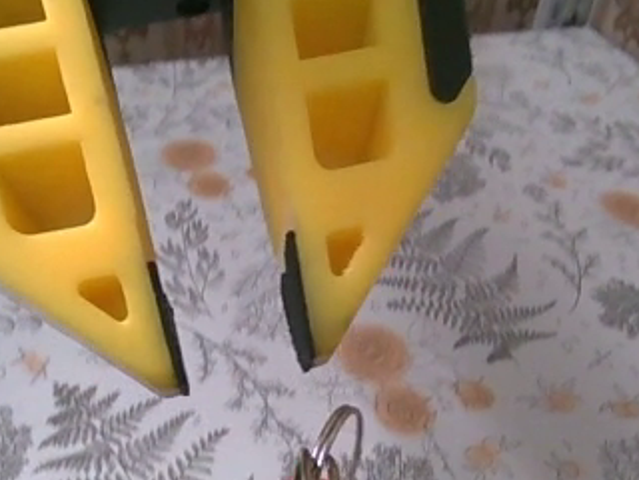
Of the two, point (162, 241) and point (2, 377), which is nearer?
point (2, 377)

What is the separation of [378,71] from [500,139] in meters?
0.52

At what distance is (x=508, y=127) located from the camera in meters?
0.62

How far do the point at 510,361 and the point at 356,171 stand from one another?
1.114 ft

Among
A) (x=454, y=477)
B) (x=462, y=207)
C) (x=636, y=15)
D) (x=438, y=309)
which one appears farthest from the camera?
(x=636, y=15)

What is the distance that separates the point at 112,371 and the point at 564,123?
0.41 metres

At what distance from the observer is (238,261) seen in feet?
1.52

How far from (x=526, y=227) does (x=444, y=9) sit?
432 millimetres

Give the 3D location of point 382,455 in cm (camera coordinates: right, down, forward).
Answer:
(2.9, 10.0, 36.0)

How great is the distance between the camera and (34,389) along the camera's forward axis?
14.63 inches

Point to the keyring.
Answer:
(328, 469)

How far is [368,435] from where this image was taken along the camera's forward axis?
369mm

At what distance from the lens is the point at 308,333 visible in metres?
0.10

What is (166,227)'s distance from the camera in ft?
1.58

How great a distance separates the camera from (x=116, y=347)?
0.09m

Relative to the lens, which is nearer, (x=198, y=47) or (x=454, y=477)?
(x=454, y=477)

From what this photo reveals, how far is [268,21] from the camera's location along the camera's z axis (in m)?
0.10

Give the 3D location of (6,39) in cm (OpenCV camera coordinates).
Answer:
(-3.7, -2.3, 9.1)
